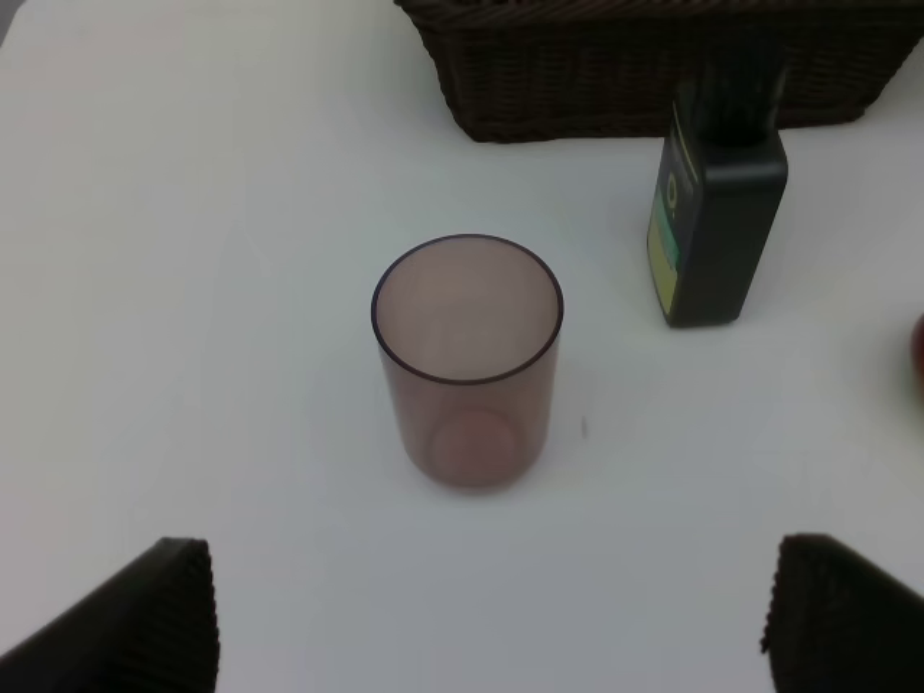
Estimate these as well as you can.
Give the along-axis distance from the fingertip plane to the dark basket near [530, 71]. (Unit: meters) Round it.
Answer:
0.39 m.
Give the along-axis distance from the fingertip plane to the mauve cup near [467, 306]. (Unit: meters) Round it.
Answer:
0.24 m.
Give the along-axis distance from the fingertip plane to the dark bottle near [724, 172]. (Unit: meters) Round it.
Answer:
0.25 m.
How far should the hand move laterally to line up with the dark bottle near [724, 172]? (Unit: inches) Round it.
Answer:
Right by 4 in.
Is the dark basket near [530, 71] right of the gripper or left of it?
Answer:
Right.
